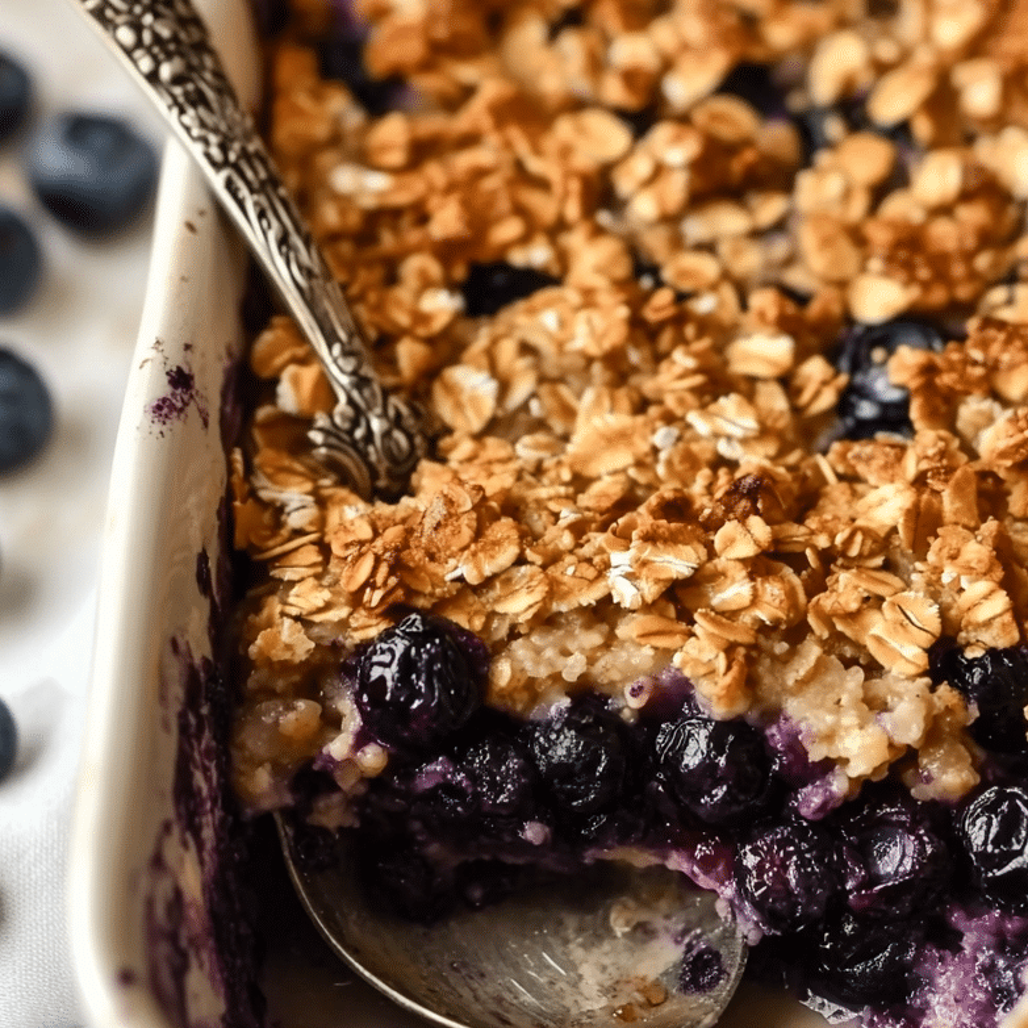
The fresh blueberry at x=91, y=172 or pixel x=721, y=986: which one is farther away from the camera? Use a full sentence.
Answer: Between the fresh blueberry at x=91, y=172 and pixel x=721, y=986, the object deeper in the scene is the fresh blueberry at x=91, y=172.
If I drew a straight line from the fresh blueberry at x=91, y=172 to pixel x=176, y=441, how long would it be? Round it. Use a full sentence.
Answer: The direct distance between the fresh blueberry at x=91, y=172 and pixel x=176, y=441 works out to 9 centimetres.
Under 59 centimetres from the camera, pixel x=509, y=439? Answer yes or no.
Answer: Yes
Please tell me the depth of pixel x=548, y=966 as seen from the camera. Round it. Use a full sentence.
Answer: Pixel x=548, y=966 appears at a camera distance of 28 centimetres.
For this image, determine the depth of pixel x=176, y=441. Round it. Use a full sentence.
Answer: By my estimate, pixel x=176, y=441 is 27 centimetres from the camera.
